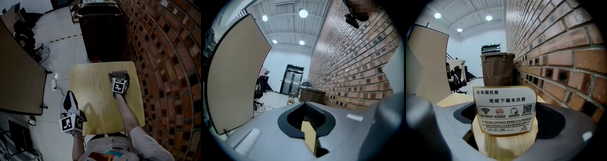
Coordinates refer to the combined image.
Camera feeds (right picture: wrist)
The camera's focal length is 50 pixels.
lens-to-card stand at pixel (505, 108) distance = 7.0 cm.
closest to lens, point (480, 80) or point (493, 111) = Point (493, 111).
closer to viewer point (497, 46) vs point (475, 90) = Point (475, 90).
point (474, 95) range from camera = 7.0 cm.
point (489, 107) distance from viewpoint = 6.9 cm.
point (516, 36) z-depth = 57.3 cm.
